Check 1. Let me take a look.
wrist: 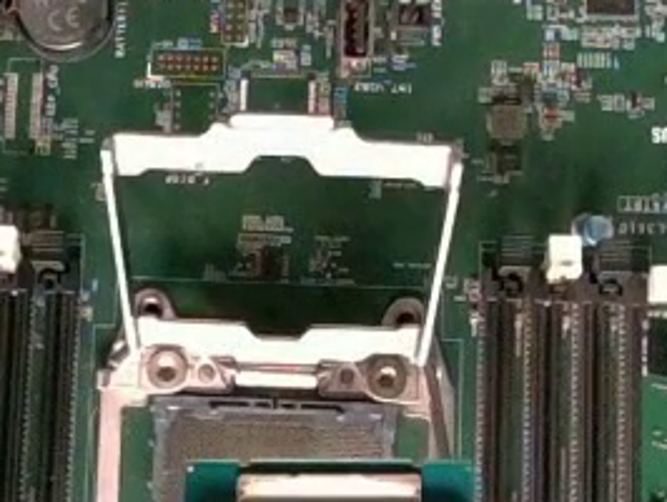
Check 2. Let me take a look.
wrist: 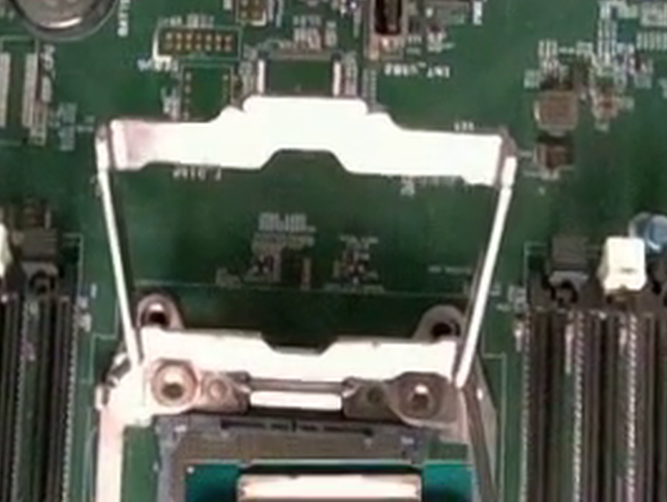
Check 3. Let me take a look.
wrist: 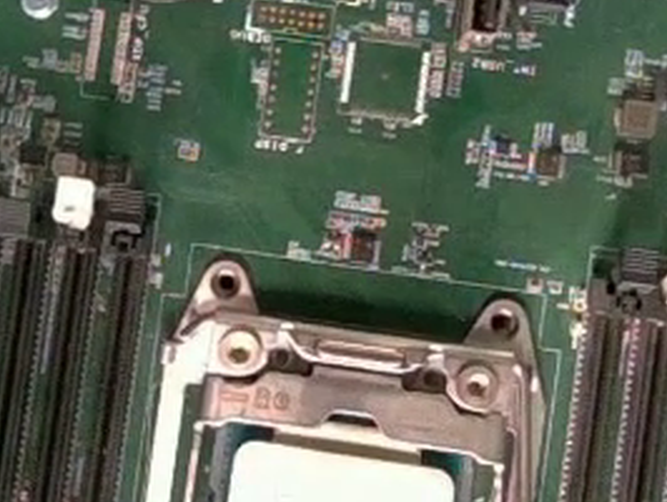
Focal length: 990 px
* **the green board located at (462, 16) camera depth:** 195 mm
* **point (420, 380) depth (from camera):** 199 mm
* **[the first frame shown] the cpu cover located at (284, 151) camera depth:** 166 mm
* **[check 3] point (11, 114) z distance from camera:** 199 mm
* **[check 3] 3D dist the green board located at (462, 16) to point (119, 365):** 97 mm
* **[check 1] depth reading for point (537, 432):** 216 mm
